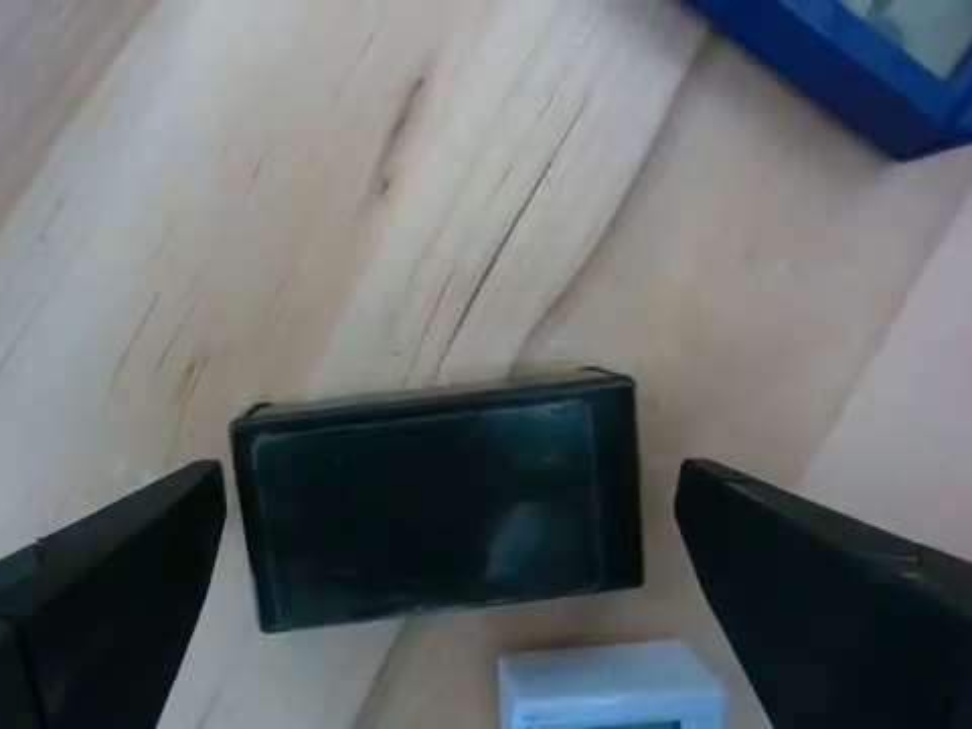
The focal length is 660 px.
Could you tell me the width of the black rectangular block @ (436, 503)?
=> Around 3.3 centimetres
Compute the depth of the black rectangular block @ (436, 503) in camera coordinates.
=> Around 9.7 centimetres
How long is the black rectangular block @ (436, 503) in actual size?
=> Around 5.9 centimetres
